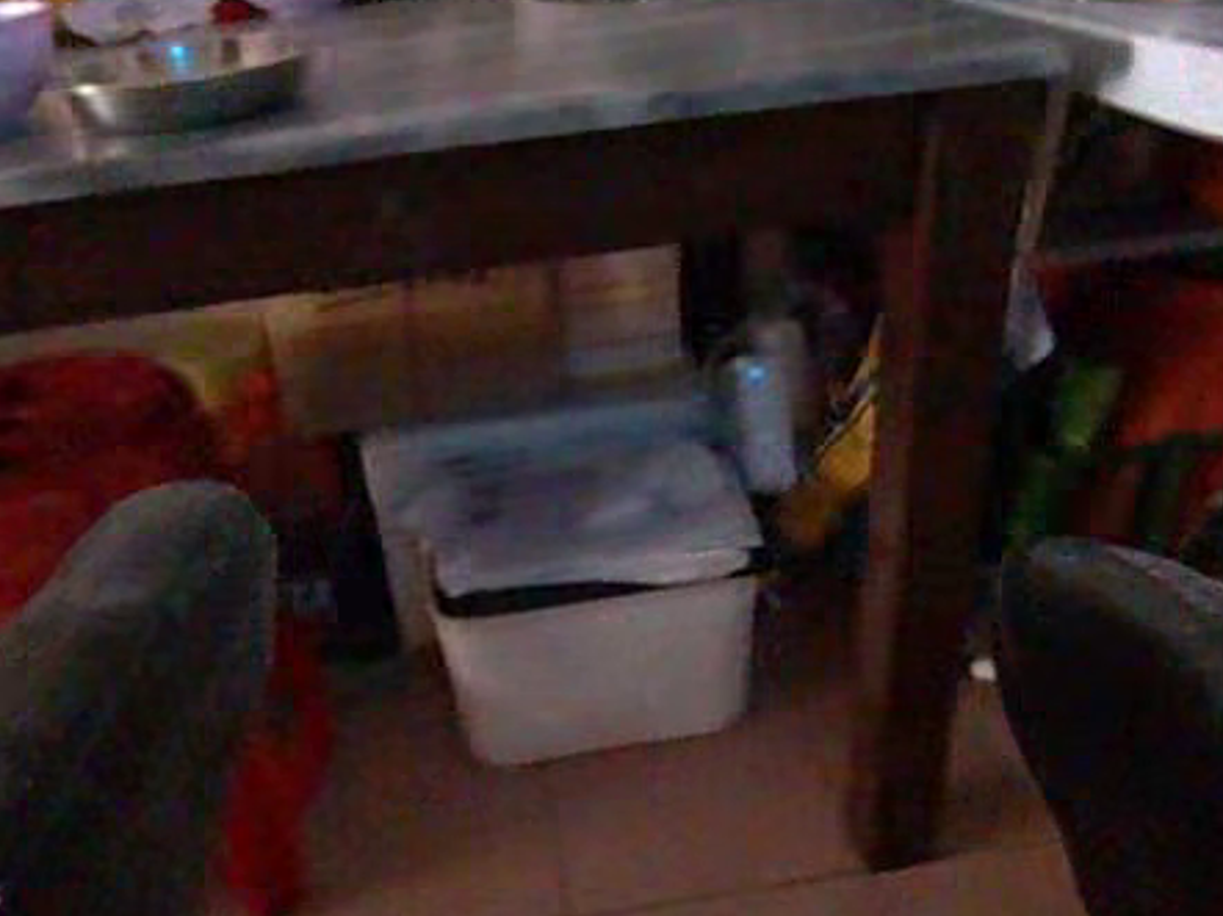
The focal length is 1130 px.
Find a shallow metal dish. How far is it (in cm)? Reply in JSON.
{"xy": [267, 73], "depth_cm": 63.0}
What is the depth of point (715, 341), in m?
1.24
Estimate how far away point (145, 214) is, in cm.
61.2
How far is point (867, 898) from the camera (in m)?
1.02
